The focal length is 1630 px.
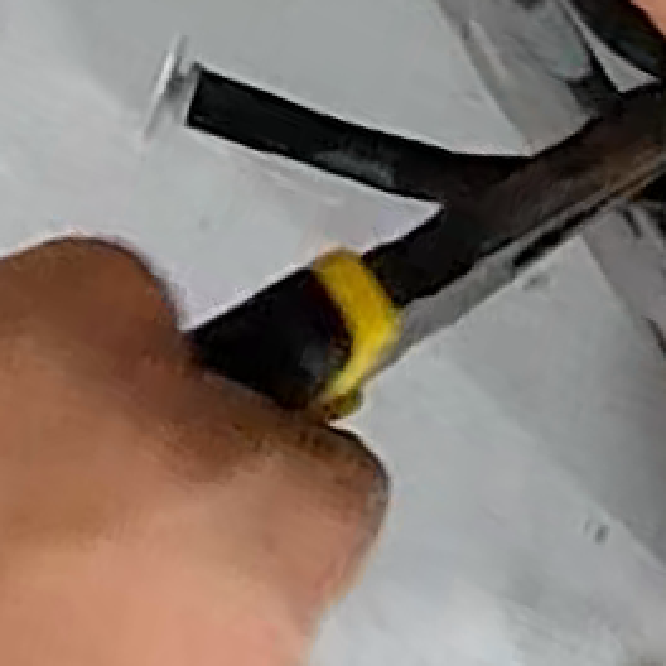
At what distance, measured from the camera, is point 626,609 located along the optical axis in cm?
40.3

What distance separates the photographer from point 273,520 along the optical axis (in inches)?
8.12

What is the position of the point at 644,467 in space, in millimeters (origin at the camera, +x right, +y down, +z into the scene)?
(77, 33, 407)

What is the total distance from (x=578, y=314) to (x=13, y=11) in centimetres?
17.1

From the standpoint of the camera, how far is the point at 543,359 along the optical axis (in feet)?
1.355

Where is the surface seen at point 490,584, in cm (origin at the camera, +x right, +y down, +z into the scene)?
(3.9, 6.1, 40.7)

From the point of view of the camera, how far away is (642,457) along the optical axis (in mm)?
408

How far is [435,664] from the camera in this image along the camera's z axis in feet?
1.328

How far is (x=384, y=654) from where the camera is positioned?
0.406 meters

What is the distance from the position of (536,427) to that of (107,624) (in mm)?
241

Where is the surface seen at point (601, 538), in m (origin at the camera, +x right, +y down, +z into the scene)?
(0.066, 0.050, 0.406)

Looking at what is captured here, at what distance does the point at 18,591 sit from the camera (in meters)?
0.175

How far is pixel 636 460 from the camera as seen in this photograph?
1.337ft

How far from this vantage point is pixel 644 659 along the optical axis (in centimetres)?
40.1

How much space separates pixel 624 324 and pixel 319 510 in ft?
0.691
